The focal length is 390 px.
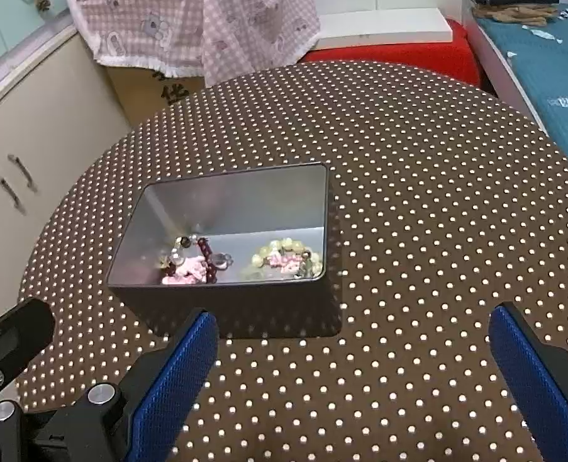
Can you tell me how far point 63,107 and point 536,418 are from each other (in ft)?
3.85

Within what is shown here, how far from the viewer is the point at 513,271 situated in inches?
9.53

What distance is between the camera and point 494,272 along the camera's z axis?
0.25 meters

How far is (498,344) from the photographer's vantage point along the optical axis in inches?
3.80

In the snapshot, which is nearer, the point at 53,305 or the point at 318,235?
the point at 318,235

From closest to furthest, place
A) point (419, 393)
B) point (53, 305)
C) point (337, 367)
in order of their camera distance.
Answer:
1. point (419, 393)
2. point (337, 367)
3. point (53, 305)

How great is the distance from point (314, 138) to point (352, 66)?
0.528 ft

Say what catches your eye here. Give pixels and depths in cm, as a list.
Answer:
- box (237, 178): 27.5 cm

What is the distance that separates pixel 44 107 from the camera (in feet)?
2.85

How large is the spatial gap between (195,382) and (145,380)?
0.02 m

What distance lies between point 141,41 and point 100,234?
816 mm

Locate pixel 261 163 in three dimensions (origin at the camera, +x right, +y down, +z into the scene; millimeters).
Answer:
(-22, -66, 382)

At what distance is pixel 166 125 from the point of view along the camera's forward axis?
482 millimetres

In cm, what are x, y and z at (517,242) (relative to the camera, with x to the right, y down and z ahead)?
(17.4, 1.0, 25.6)

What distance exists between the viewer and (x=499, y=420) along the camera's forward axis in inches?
7.19

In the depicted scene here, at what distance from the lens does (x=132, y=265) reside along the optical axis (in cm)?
26.4

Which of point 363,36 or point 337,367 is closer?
point 337,367

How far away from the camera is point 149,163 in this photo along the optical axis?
43.2 centimetres
